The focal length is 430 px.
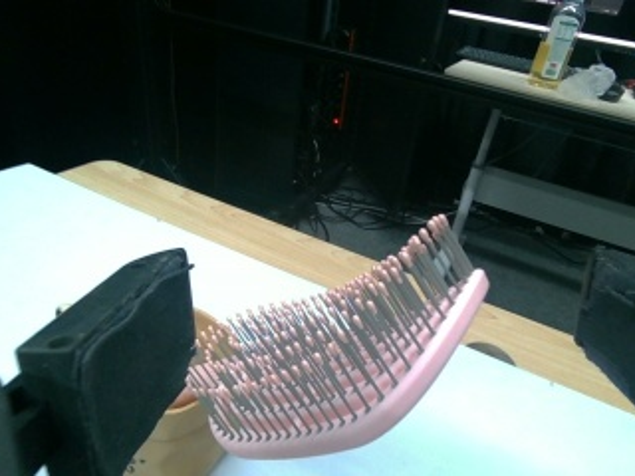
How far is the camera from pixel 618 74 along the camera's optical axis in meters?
1.27

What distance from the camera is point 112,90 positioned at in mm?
1324

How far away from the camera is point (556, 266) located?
5.785 feet

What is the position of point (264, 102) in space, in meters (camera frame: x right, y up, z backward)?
(-0.174, 0.461, -1.476)

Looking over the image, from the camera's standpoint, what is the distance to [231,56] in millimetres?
1424

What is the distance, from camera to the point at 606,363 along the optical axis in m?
0.08

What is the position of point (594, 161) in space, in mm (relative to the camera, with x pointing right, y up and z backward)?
(985, 271, -1456)

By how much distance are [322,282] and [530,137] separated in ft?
4.62

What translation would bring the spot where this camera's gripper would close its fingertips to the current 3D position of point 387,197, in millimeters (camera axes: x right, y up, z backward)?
(284, 180, -1690)

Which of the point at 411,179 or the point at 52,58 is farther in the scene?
the point at 411,179

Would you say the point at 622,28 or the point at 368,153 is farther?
the point at 368,153

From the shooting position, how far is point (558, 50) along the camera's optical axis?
0.99 metres

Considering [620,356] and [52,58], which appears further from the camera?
[52,58]

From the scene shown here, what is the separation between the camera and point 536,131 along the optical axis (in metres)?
1.50

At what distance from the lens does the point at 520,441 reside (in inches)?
11.02

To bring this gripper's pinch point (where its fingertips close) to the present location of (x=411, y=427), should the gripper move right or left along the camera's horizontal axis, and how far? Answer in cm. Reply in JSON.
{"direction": "right", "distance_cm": 4.6}

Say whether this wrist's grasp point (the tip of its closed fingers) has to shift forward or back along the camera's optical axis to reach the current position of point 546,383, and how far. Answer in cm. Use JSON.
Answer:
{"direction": "forward", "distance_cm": 21.4}

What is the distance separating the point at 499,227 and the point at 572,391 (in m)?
1.81

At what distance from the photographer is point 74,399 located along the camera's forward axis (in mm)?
59

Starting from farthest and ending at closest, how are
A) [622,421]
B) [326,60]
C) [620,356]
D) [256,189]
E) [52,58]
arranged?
[256,189], [52,58], [326,60], [622,421], [620,356]

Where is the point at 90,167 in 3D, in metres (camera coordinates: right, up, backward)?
(-0.293, 0.091, -0.578)

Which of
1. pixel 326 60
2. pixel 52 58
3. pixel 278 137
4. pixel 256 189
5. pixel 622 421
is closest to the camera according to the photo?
pixel 622 421

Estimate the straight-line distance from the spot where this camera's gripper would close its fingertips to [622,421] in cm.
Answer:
31.0

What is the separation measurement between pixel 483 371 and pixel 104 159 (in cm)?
136.4

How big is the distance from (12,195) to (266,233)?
0.859ft

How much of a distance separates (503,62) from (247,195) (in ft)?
3.28

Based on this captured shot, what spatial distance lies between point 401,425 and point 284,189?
1393 millimetres
